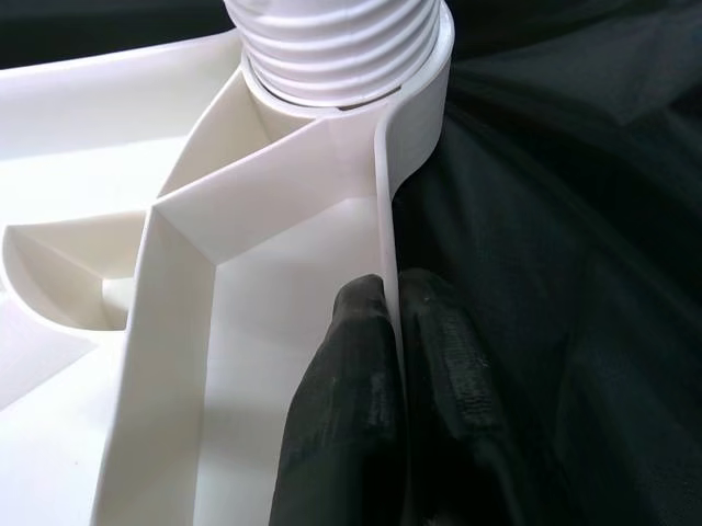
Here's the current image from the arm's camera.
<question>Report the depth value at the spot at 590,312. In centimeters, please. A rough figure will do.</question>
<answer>about 10 centimeters</answer>
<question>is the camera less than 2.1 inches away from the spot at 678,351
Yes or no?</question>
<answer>no</answer>
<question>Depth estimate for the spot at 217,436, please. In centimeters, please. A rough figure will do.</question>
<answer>about 12 centimeters</answer>
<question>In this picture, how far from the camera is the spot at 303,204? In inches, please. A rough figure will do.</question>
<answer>about 5 inches</answer>
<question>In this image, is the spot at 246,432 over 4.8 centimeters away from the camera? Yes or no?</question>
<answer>yes</answer>
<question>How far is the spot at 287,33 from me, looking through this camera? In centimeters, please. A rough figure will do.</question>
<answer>about 9 centimeters</answer>
